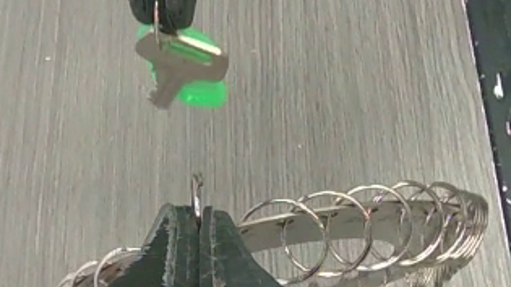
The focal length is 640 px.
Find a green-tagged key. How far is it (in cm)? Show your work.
Position in the image: (185, 67)
Endpoints: (148, 65), (227, 65)
Apparent size = 227 - 148 = 79 px
Real size ≈ 2.0 cm
Distance = focal length * real size / apparent size = 640 * 2.0 / 79 = 16.2 cm
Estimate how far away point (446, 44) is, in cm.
38.2
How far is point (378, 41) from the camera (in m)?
0.40
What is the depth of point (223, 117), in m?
0.41
